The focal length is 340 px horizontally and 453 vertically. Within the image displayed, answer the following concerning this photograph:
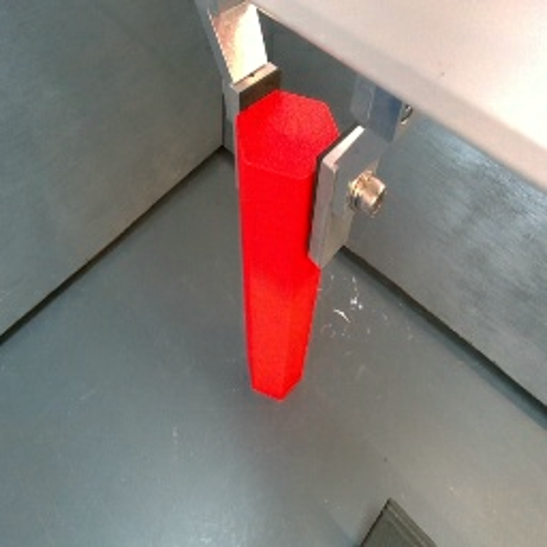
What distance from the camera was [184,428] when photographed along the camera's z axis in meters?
0.221

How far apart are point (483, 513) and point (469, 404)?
0.172 feet

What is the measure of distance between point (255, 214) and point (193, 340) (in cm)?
12.9

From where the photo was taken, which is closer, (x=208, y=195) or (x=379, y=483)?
(x=379, y=483)

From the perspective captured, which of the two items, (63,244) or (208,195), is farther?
(208,195)

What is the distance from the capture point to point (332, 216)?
13.2 centimetres

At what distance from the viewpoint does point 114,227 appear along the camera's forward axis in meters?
0.284

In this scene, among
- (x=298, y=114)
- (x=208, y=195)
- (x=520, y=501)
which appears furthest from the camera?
(x=208, y=195)

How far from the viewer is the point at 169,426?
0.222 m

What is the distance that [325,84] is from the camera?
0.292m

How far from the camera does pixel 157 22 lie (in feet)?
0.975

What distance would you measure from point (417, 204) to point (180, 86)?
225 mm

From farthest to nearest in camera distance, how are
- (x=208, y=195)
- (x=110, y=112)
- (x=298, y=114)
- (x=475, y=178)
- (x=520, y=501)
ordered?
1. (x=208, y=195)
2. (x=110, y=112)
3. (x=475, y=178)
4. (x=520, y=501)
5. (x=298, y=114)

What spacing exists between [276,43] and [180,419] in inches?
10.31

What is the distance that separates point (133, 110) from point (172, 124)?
35 millimetres

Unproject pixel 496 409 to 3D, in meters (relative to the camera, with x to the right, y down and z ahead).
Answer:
(0.162, 0.071, 0.234)

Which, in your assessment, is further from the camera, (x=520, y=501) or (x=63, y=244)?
(x=63, y=244)

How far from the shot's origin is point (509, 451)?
0.221 m

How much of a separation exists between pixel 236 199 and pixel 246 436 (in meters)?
0.168

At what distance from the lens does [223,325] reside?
25.7cm

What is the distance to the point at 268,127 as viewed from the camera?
0.464 feet

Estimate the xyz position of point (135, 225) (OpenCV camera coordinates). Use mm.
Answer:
(-118, -34, 300)

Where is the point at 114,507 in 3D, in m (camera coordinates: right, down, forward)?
(-0.092, 0.104, 0.199)
